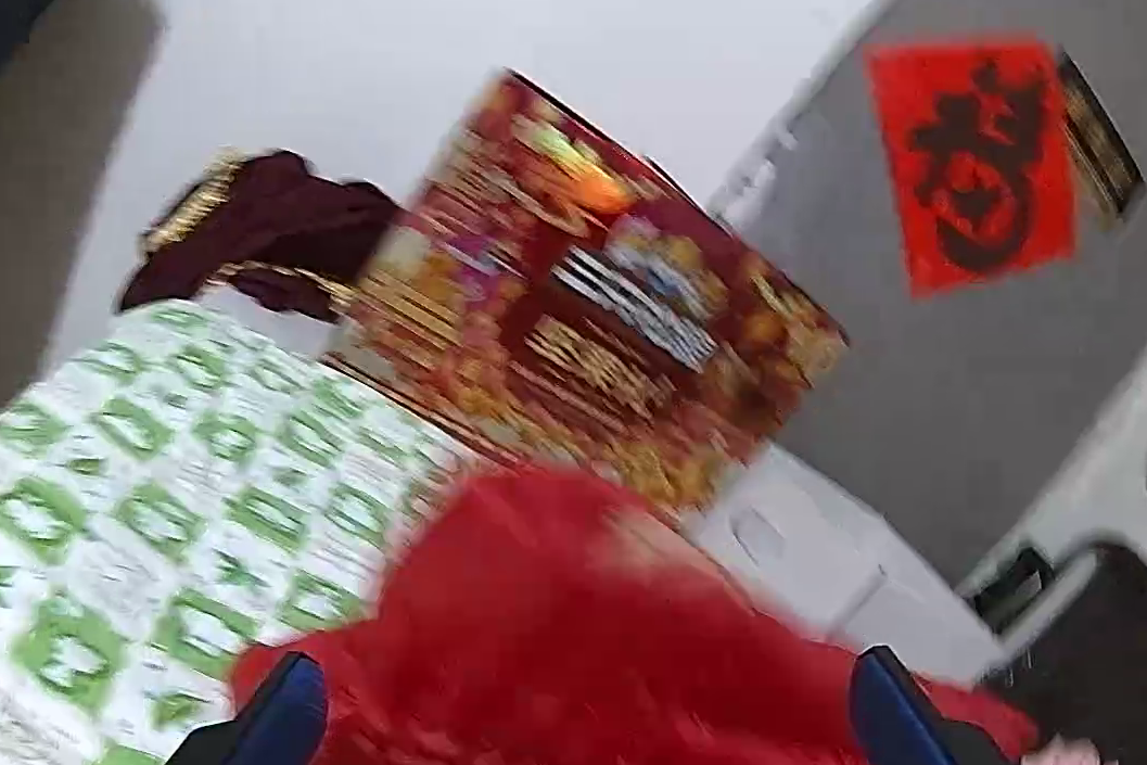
Is the width of the box at (586, 317) too great for fingers that open to 20 inches?
A) No
B) Yes
=> A
Taking the box at (586, 317) as the fixed target, in which direction, right or left, must the red paper square travel within the frame?
A) left
B) right
=> A
Which way across the photo must the bed cover at (42, 557) be dragged so that it reaches the red paper square? Pick right or left.
A) left
B) right
=> B
